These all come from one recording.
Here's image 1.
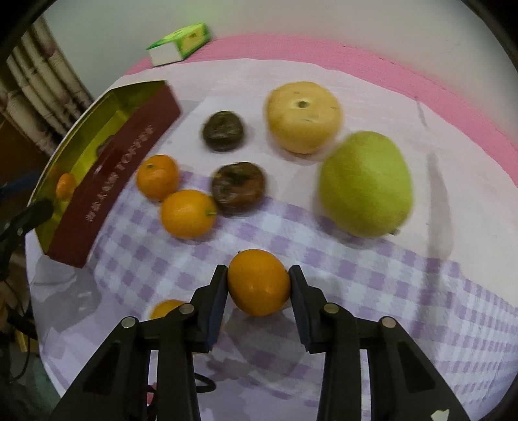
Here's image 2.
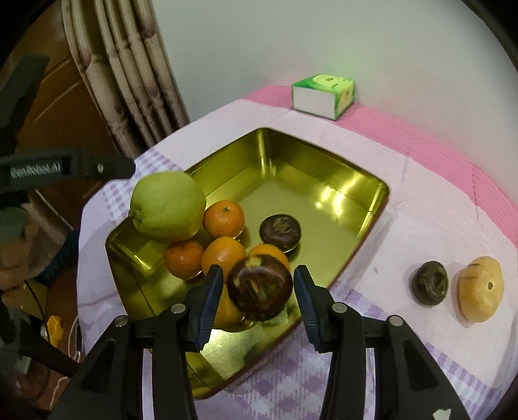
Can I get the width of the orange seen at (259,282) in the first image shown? 3.3 centimeters
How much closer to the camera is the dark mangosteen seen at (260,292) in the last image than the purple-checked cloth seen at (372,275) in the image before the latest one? 2.1 centimeters
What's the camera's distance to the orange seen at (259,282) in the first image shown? 9.7 centimeters
